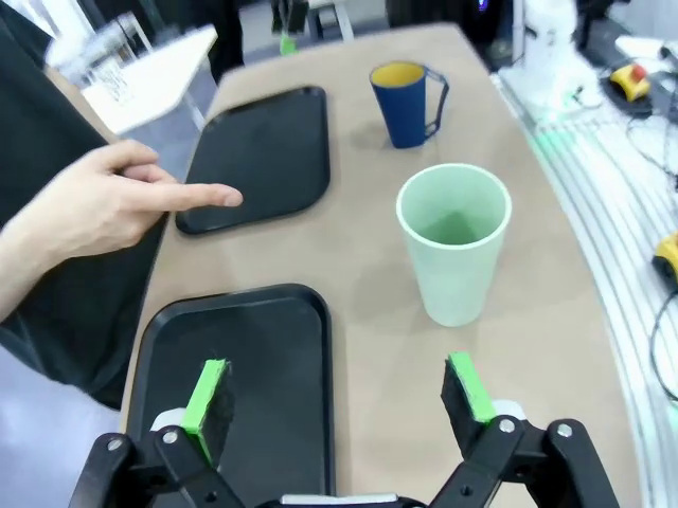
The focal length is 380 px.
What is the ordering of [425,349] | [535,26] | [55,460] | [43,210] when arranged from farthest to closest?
1. [55,460]
2. [535,26]
3. [425,349]
4. [43,210]

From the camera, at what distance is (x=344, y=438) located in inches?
13.88

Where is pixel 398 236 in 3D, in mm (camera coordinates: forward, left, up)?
(476, -76, 31)

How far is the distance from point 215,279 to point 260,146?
0.905 feet

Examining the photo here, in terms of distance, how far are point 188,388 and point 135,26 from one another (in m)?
4.30

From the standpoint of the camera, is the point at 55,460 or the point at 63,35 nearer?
the point at 55,460

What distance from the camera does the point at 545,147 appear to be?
0.68 m

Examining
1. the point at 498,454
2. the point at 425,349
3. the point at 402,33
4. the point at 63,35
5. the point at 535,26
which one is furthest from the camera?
the point at 63,35

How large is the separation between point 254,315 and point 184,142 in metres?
2.45

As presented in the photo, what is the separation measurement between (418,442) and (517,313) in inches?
6.73

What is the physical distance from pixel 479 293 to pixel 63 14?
5994 millimetres

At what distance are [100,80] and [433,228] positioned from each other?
44.10 inches

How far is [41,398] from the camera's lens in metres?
1.52

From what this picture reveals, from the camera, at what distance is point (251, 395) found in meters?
0.40

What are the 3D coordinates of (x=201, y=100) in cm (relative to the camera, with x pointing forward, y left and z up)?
(283.4, 111.9, 132.6)

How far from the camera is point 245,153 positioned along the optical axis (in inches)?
25.84

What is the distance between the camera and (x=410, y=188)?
1.007 ft

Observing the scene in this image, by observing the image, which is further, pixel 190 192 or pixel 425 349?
pixel 425 349

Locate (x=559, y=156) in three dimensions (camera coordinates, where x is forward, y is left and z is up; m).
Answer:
(0.656, -0.442, 0.209)

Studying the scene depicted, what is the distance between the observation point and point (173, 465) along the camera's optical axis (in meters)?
0.08

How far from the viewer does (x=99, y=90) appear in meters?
1.24

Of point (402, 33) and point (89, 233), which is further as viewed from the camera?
point (402, 33)

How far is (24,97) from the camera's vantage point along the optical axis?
330 millimetres
